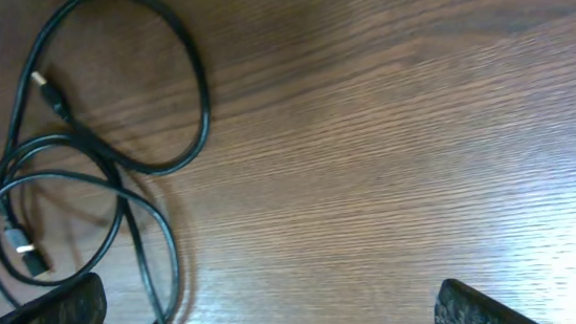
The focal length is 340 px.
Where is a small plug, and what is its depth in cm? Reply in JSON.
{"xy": [53, 98], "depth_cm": 24.4}
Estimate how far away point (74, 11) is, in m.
0.226
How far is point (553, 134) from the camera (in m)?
0.153
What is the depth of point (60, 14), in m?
0.228
